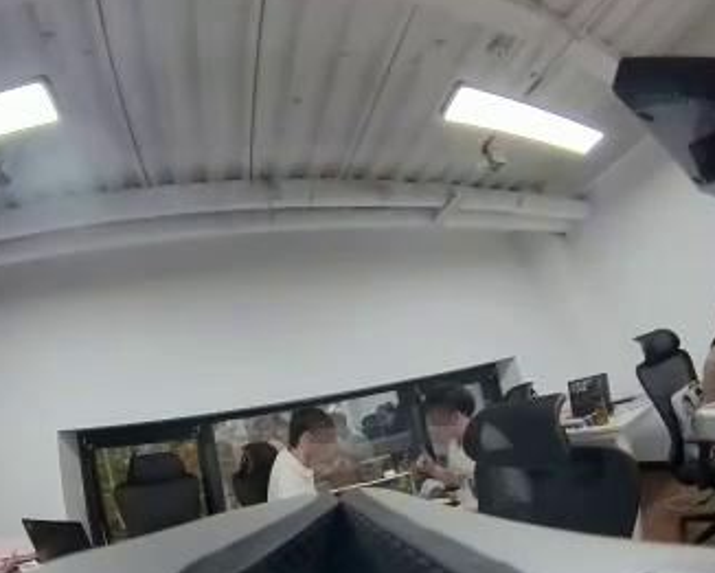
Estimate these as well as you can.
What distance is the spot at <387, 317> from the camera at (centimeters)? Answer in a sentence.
The estimated depth of the spot at <387, 317> from the camera is 238.2 centimeters.
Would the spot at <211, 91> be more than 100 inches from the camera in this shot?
no
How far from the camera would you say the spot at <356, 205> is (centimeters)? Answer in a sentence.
From the lens, the spot at <356, 205> is about 188.4 centimeters away.
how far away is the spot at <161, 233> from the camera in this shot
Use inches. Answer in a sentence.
Looking through the camera, the spot at <161, 233> is about 64.6 inches away.
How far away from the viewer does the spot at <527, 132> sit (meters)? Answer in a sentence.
From the viewpoint of this photo, the spot at <527, 132> is 1.551 meters away.
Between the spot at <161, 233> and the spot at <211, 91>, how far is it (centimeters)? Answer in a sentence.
The distance separating the spot at <211, 91> and the spot at <161, 233> is roughly 80.6 centimeters.
